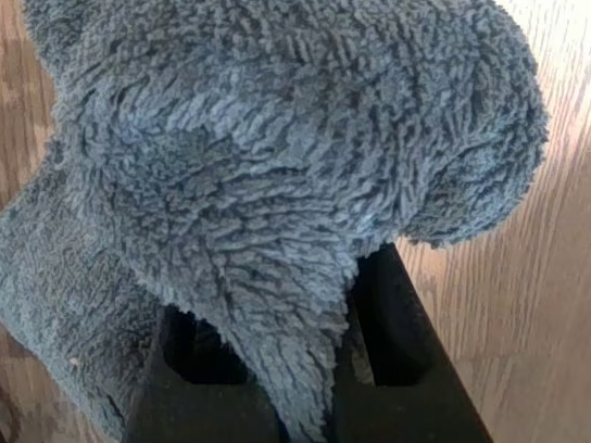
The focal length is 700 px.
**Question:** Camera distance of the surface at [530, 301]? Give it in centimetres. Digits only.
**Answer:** 65.0

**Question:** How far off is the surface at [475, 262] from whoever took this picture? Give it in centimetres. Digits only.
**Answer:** 61.2

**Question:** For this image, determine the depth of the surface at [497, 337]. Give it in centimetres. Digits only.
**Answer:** 66.3

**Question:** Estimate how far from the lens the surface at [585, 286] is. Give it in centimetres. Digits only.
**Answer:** 65.6

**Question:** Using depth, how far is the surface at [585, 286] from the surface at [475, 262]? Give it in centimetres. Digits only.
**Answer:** 11.7

